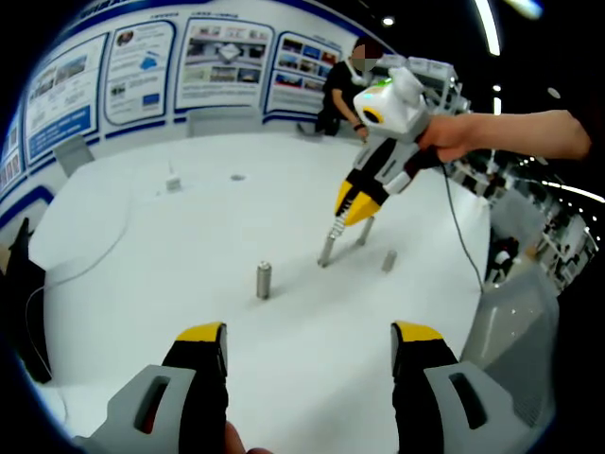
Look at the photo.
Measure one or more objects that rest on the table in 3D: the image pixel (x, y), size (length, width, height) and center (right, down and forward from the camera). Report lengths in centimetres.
silver metal cylinder: [264, 270], [1.6, 1.0, 5.6], [-4.4, 6.4, 21.6] cm

